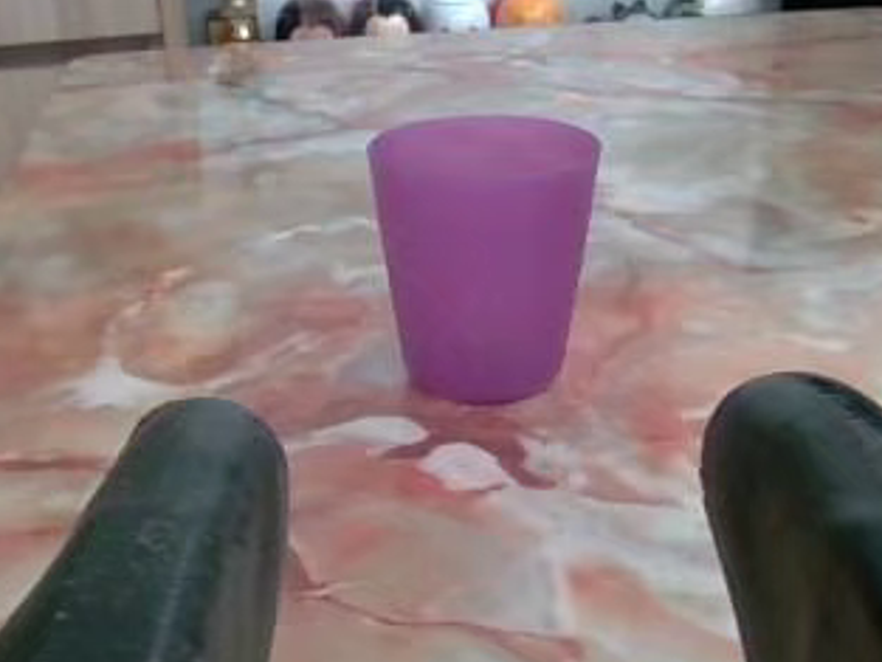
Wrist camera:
grip width for the cup at [519, 238]: 6.3 centimeters
the cup at [519, 238] measured length: 10.0 centimeters
the cup at [519, 238] observed depth: 34.8 centimeters
